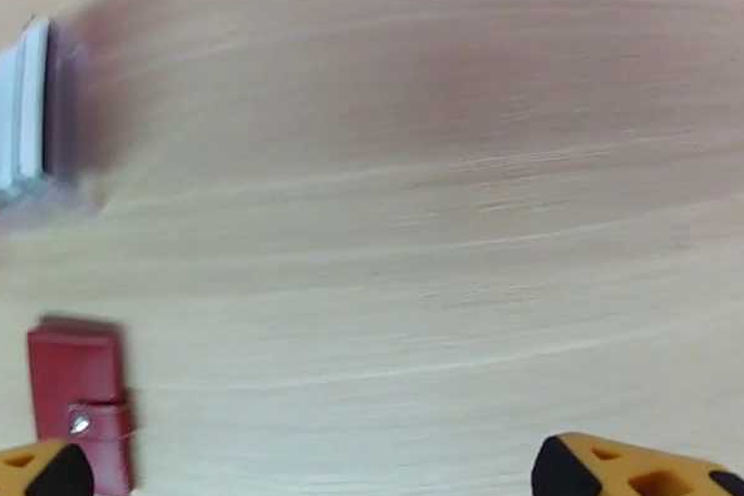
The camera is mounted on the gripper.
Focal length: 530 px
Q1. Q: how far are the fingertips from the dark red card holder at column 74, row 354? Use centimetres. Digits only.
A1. 24.7

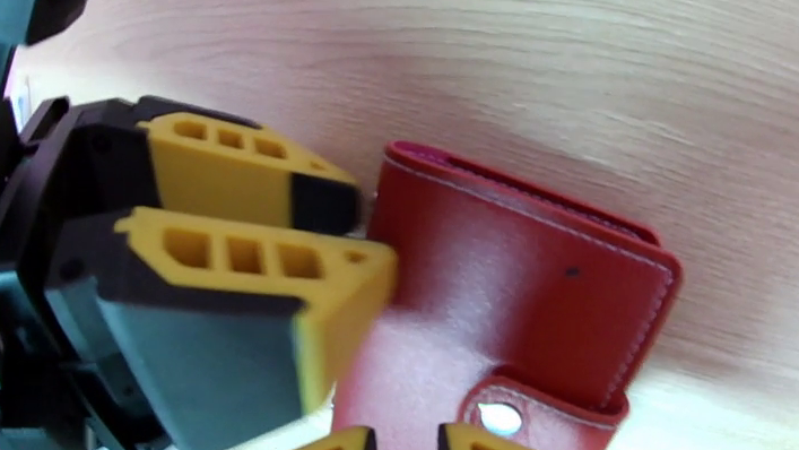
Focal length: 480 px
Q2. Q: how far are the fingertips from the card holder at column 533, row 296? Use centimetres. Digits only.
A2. 4.1

